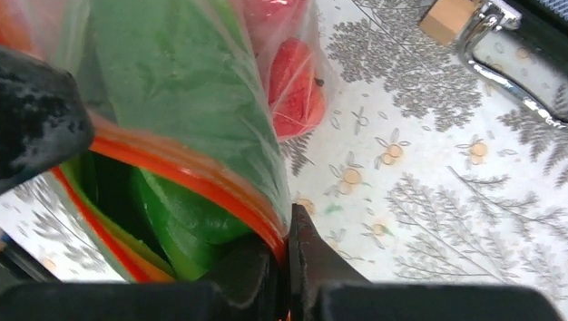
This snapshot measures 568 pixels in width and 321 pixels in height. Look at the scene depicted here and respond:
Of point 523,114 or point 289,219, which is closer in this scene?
point 289,219

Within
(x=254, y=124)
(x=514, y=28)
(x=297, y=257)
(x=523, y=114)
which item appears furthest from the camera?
(x=523, y=114)

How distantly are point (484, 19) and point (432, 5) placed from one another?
0.04 metres

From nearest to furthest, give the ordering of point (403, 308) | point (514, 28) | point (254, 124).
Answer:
point (403, 308) < point (254, 124) < point (514, 28)

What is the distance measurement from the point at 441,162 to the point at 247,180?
216 mm

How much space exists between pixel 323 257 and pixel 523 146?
0.828 ft

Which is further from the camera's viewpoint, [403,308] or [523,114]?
[523,114]

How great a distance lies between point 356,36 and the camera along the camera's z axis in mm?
294

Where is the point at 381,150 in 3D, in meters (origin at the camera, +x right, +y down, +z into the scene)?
(0.071, -0.007, 0.286)

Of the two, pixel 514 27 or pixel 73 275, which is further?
pixel 73 275

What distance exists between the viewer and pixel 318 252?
0.316ft

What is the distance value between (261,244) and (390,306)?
72 mm

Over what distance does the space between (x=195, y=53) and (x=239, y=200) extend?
5.0 cm

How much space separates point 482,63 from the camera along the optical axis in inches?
10.98

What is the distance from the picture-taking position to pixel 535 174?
279 millimetres

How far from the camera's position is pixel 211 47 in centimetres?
12.2

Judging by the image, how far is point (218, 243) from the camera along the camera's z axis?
105 mm

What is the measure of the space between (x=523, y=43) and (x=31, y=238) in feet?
1.30

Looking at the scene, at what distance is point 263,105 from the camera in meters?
0.13

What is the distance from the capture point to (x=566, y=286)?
0.27m

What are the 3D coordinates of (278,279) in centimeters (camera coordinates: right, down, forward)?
(-0.1, 2.4, 7.9)

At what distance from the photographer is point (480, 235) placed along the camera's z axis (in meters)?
0.28

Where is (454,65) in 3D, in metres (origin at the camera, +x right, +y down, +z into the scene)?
(0.126, -0.070, 0.288)
